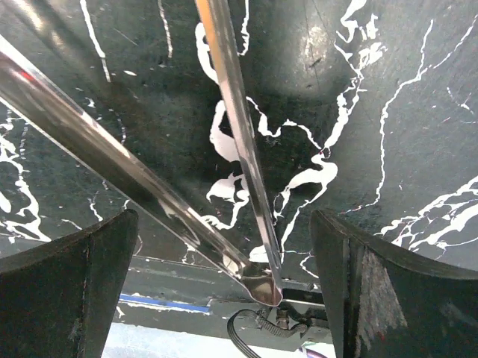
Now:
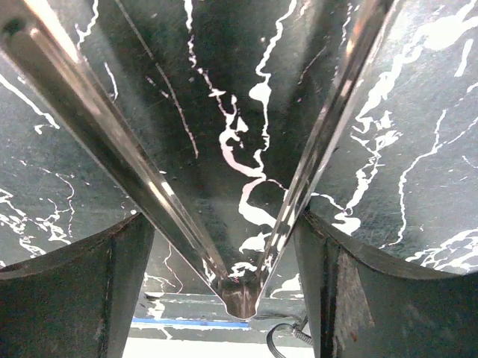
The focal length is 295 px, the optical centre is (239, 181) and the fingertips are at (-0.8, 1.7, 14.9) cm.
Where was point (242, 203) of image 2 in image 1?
[214, 128]
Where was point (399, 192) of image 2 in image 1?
[380, 132]
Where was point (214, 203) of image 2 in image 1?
[184, 125]
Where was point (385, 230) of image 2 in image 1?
[362, 184]
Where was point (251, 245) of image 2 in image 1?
[220, 191]
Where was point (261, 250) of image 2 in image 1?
[231, 199]
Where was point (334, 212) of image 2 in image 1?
[311, 152]
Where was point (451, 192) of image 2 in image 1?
[433, 138]
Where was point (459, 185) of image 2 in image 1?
[442, 128]
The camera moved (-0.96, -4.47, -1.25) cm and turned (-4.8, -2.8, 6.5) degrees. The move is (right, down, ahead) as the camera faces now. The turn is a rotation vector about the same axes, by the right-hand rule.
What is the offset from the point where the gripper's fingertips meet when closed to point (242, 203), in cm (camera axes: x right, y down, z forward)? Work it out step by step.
In image 1: (214, 128)
Lens distortion: small
Corrected for the turn = (214, 128) rotated by (4.8, 2.8, -6.5) degrees = (221, 105)
Parallax in y = 105 - 203 = -98 px
Pixels from centre = 105 - 181 = -76 px
Depth = (focal length * move down - pixels from centre * move ahead) / parallax = (295 * (-4.47) - (-76) * (-1.25)) / (-98) = (-1318.65 - 95) / (-98) = -1413.65 / (-98) = 14.4 cm
Right of the camera = (x - centre x) * depth / focal length = (242 - 239) * 14.4 / 295 = 0.1 cm
Down from the camera = (y - centre y) * depth / focal length = (203 - 181) * 14.4 / 295 = 1.1 cm
From the fingertips = (right, down, depth) - fingertips = (0.1, 1.1, 14.4) - (-0.8, 1.7, 14.9) = (0.9, -0.6, -0.5) cm
Between the fingers? yes
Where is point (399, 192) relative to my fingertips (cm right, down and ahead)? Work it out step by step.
In image 1: (380, 132)
Lens distortion: small
Corrected for the turn = (380, 132) rotated by (4.8, 2.8, -6.5) degrees = (393, 87)
Parallax in y = 87 - 192 = -105 px
Pixels from centre = 87 - 181 = -94 px
Depth = (focal length * move down - pixels from centre * move ahead) / parallax = (295 * (-4.47) - (-94) * (-1.25)) / (-105) = (-1318.65 - 117.5) / (-105) = -1436.15 / (-105) = 13.7 cm
Right of the camera = (x - centre x) * depth / focal length = (399 - 239) * 13.7 / 295 = 7.4 cm
Down from the camera = (y - centre y) * depth / focal length = (192 - 181) * 13.7 / 295 = 0.5 cm
From the fingertips = (right, down, depth) - fingertips = (7.4, 0.5, 13.7) - (-0.8, 1.7, 14.9) = (8.2, -1.2, -1.2) cm
Between the fingers? no
